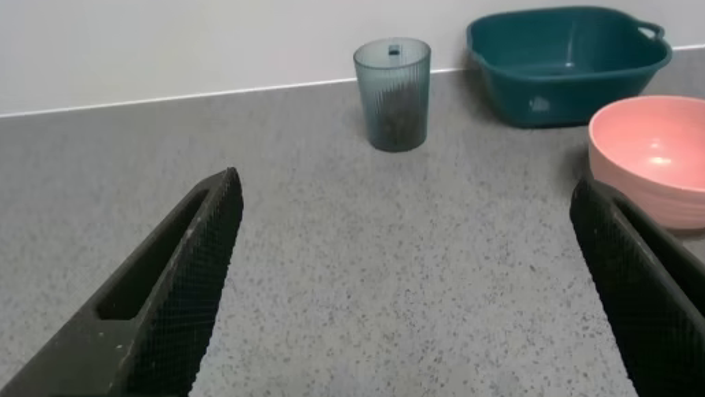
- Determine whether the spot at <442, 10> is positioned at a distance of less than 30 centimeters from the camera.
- no
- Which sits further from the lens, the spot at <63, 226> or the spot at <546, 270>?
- the spot at <63, 226>
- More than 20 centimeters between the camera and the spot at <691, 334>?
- no
